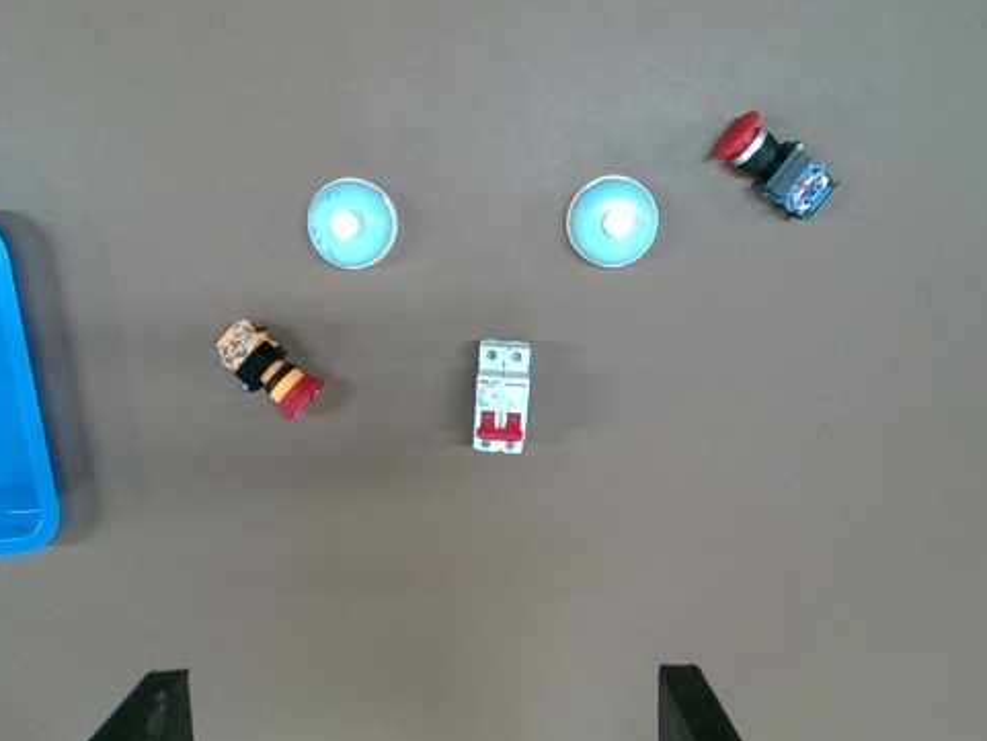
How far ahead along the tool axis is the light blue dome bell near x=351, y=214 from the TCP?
Roughly 15 inches.
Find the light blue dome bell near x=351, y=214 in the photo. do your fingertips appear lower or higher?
In the photo, the fingertips appear lower than the light blue dome bell near x=351, y=214.
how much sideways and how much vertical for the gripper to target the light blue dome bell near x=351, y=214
Needs 3 inches to the left and 5 inches up to point at the light blue dome bell near x=351, y=214.
